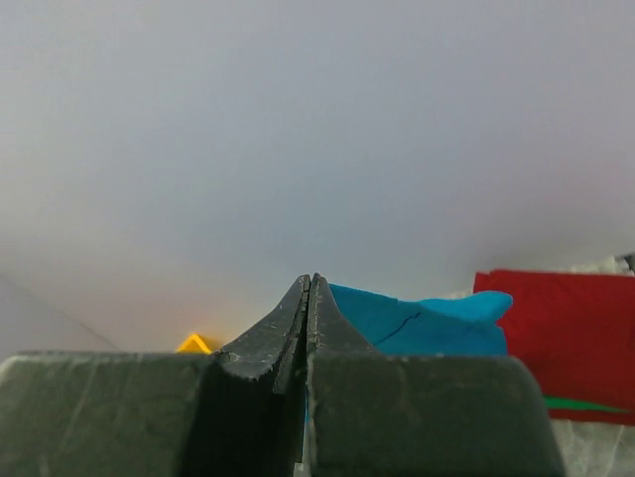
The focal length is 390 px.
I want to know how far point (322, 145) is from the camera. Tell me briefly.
About 58.6 cm from the camera.

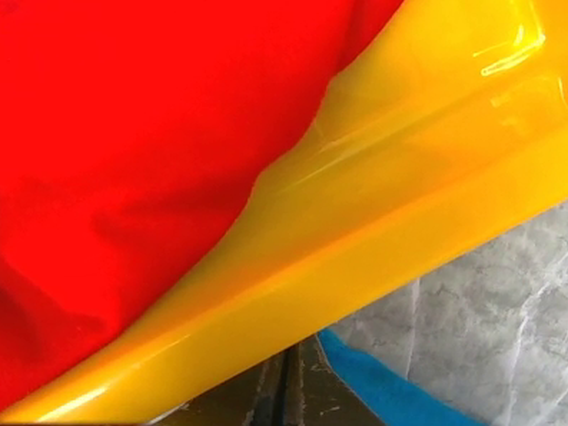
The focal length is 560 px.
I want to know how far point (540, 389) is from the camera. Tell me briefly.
About 15.9 cm from the camera.

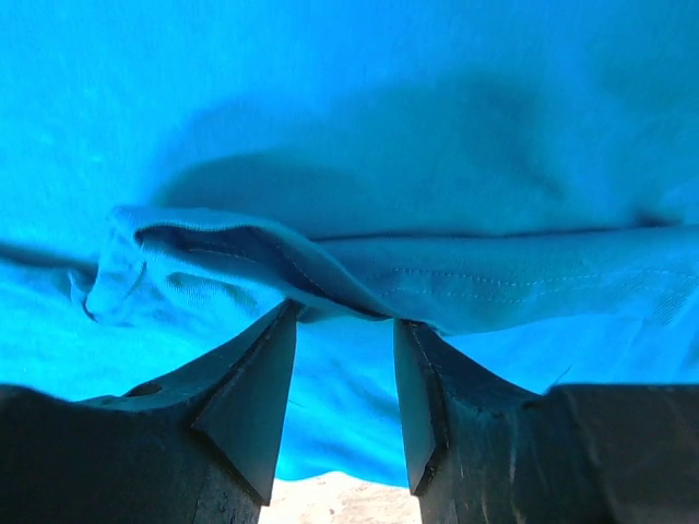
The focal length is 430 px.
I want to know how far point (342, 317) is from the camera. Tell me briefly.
About 15.0 cm from the camera.

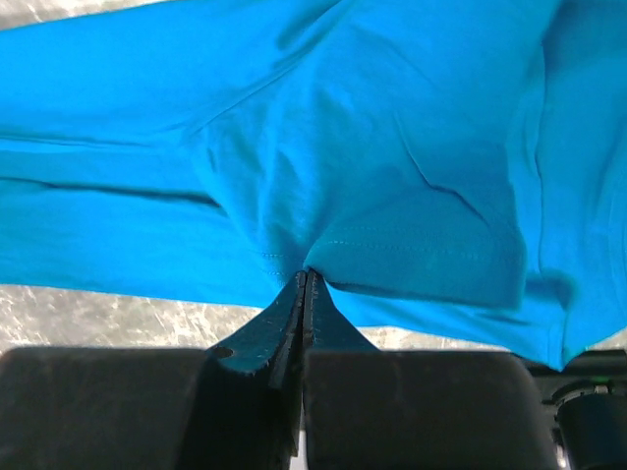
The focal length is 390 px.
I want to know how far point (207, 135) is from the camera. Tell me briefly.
About 25.2 cm from the camera.

